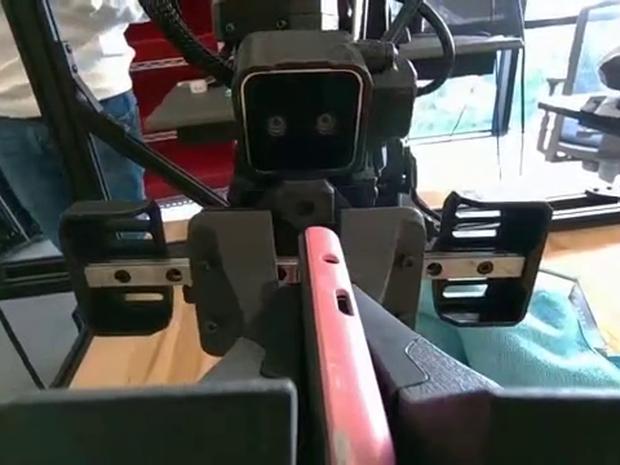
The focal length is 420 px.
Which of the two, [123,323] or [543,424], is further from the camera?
[123,323]

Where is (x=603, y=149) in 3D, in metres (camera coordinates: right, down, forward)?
(1.257, -0.358, 1.850)

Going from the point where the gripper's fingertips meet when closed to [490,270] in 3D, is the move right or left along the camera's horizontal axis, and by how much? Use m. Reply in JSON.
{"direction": "right", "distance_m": 0.064}

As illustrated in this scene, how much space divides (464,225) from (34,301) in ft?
1.902

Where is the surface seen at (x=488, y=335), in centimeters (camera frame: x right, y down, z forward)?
(14.1, 8.1, 33.8)

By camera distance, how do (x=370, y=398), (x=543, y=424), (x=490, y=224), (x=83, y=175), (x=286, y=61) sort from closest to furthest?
(x=543, y=424)
(x=370, y=398)
(x=286, y=61)
(x=490, y=224)
(x=83, y=175)

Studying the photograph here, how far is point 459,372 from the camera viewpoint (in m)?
0.065

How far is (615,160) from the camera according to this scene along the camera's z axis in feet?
6.036

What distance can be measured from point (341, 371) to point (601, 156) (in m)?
2.241

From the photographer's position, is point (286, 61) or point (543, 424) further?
point (286, 61)

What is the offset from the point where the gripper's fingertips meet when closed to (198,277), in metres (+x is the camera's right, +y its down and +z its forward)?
(-0.042, -0.003, 0.031)

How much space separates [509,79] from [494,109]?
0.242 m

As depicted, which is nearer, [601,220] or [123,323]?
[123,323]

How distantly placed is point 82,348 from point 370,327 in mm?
453

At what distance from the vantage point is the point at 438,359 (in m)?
0.068

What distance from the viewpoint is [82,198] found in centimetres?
47.4

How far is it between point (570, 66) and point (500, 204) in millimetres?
2137

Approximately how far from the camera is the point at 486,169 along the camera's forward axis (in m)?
3.020

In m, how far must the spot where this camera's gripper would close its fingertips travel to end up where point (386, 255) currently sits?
0.039

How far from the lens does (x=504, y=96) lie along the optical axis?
11.232 ft

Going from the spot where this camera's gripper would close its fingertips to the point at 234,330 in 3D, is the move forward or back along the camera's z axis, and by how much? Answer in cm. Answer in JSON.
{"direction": "forward", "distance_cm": 3.6}

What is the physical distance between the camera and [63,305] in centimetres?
52.7

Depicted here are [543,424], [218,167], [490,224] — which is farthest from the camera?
[218,167]

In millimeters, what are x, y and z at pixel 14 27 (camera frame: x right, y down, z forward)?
(-290, -201, 391)

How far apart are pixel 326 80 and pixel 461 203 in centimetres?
6.8

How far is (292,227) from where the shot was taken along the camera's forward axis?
0.157m

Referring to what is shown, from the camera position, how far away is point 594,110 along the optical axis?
1.199m
